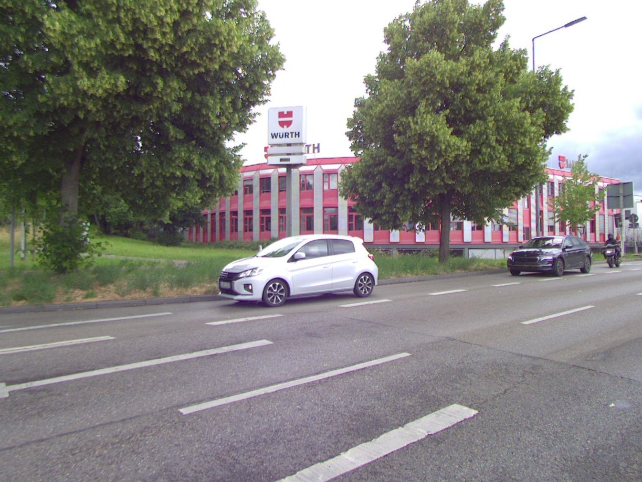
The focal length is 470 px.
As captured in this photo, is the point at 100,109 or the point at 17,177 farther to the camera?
the point at 17,177

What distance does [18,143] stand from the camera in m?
10.5

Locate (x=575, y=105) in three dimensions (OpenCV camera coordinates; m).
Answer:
(9.84, -5.03, 18.40)

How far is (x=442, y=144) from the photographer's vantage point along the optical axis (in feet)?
51.6

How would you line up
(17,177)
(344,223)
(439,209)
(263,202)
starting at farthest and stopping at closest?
(263,202) → (344,223) → (439,209) → (17,177)

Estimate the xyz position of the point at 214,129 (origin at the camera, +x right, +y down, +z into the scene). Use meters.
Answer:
(-2.60, -2.63, 11.43)

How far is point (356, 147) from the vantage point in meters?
20.8

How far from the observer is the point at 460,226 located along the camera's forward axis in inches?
1631

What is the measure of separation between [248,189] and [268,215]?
351 centimetres

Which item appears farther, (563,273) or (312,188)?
(312,188)

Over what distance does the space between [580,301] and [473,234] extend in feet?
102

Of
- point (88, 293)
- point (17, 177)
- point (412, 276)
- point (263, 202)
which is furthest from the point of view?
point (263, 202)

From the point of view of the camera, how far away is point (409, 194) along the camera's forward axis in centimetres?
1861

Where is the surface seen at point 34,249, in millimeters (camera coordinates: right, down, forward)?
(-7051, 208, 11501)

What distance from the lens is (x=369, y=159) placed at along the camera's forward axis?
18905 millimetres

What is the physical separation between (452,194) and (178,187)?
1256cm

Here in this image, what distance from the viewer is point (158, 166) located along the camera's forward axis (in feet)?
37.0

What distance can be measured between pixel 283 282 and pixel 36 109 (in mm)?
6540

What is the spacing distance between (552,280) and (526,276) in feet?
5.29

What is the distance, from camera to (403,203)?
18.7 m

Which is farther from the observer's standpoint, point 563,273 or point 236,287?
point 563,273

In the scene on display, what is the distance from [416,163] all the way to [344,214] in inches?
866

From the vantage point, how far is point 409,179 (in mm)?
18797
